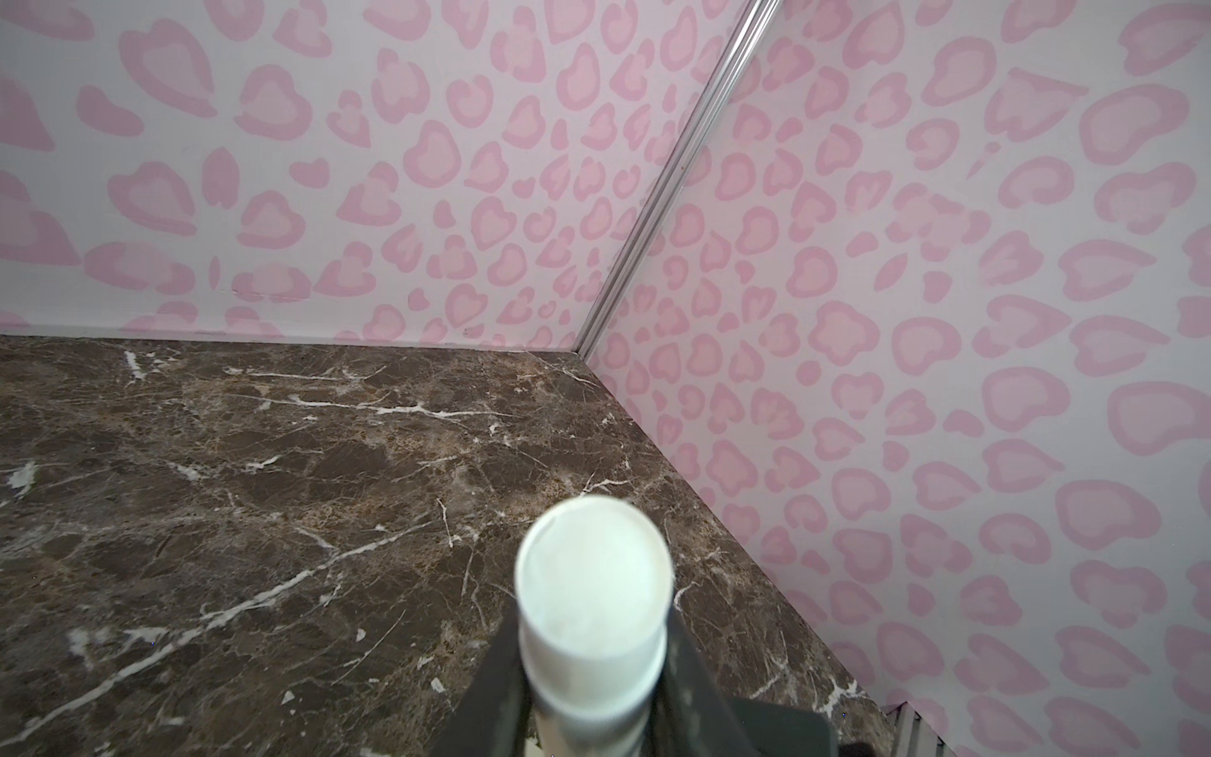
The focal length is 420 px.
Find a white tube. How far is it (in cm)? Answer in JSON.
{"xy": [595, 563], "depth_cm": 6.2}
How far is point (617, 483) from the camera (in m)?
0.606
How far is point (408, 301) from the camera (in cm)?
61.4
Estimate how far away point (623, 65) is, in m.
0.602
